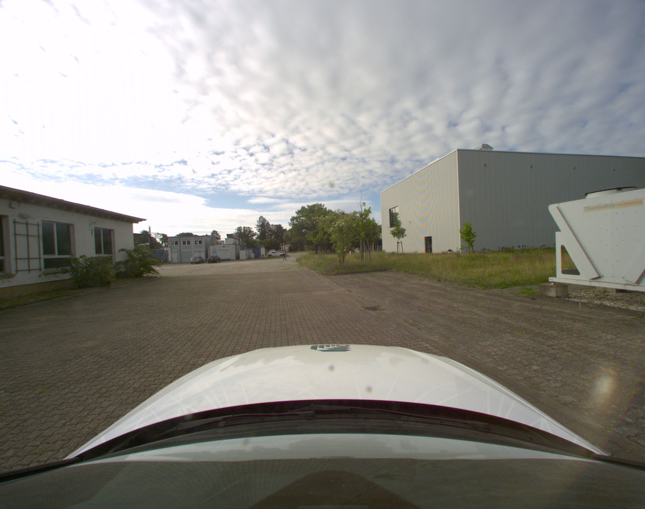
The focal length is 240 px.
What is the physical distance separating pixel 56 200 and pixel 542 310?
17.7m

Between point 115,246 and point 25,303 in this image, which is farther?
point 115,246

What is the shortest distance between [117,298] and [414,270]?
1334 centimetres

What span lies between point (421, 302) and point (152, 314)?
7.63 metres

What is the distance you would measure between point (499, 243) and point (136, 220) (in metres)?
41.7

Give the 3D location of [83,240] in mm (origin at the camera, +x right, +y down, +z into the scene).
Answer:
(-12763, -668, 12631)

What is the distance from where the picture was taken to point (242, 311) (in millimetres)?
6815

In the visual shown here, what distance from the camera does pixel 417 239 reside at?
43.4 m

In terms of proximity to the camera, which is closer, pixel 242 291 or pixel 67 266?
pixel 242 291

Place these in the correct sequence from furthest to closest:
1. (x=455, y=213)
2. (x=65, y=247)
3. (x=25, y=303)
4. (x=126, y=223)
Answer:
1. (x=455, y=213)
2. (x=126, y=223)
3. (x=65, y=247)
4. (x=25, y=303)

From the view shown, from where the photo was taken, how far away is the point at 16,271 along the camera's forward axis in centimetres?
936

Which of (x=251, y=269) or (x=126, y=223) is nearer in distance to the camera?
(x=126, y=223)

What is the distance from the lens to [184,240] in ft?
175

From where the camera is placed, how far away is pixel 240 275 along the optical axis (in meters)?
16.8

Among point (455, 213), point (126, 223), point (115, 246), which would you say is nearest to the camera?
point (115, 246)

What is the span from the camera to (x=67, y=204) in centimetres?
1107

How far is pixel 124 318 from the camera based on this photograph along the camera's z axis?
21.0 feet

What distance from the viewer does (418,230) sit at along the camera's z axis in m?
42.8

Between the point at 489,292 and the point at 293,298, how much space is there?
6462 millimetres

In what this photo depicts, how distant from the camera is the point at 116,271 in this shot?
48.1 feet

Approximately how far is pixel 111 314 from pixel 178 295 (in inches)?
105

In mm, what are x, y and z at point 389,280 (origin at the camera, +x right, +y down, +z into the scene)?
(2937, 1293, 11448)

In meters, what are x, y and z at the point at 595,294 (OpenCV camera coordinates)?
(6.72, 1.03, 6.05)
